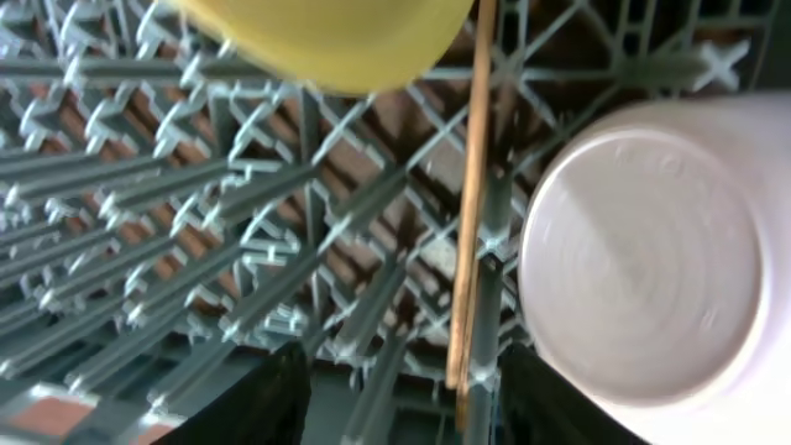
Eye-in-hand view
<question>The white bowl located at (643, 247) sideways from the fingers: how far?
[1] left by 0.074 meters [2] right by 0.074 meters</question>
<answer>[2]</answer>
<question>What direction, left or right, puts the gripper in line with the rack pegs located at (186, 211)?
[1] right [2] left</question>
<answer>[2]</answer>
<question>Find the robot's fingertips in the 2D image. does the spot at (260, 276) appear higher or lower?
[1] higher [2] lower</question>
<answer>[1]</answer>
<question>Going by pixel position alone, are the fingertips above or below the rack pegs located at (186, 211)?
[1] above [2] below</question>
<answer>[2]</answer>
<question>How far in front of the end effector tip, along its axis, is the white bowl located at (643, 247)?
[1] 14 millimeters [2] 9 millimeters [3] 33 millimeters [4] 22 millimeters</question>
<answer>[3]</answer>
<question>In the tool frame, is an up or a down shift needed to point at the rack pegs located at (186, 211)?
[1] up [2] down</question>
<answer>[2]</answer>
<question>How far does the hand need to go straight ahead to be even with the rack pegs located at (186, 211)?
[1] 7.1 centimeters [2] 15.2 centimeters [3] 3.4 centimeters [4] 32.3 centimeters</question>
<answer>[2]</answer>
